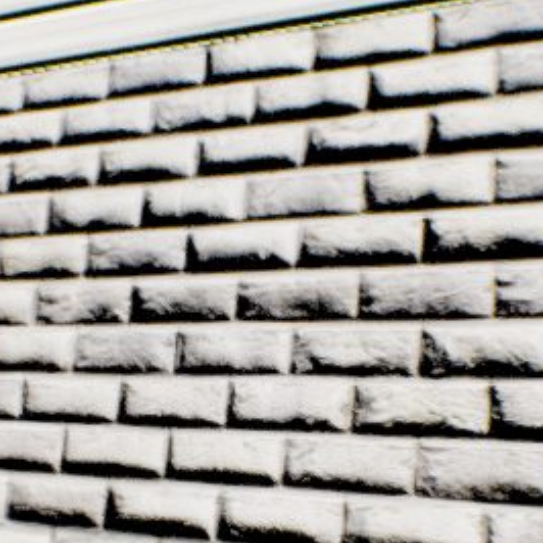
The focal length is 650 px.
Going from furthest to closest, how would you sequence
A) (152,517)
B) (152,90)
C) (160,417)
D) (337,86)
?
(152,90) > (337,86) > (160,417) > (152,517)

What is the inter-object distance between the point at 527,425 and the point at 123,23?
1383 millimetres

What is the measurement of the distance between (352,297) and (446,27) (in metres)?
0.62

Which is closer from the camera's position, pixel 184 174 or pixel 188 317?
pixel 188 317

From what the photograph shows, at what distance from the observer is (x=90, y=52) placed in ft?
5.97

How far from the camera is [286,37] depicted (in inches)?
66.1

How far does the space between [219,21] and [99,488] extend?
1.15 metres

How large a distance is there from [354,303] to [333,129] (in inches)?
15.9

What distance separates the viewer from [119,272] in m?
1.55

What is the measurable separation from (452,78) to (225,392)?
810 mm

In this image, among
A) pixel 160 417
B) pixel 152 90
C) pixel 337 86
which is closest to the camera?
pixel 160 417

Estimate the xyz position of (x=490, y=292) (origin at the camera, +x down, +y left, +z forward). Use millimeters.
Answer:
(56, -418, 1332)

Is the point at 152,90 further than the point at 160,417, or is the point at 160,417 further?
the point at 152,90

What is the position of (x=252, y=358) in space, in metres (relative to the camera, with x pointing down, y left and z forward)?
(0.19, 0.05, 1.39)

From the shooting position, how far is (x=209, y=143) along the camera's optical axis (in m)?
1.62

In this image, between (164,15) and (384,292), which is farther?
(164,15)

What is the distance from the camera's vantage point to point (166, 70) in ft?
5.69

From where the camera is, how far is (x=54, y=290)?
1.57 meters

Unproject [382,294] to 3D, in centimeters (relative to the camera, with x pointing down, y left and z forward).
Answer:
(6, -22, 138)

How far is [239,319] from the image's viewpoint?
4.69 feet

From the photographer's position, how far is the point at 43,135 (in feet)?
5.76

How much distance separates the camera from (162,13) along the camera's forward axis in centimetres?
180

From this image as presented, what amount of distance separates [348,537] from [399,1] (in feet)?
3.85
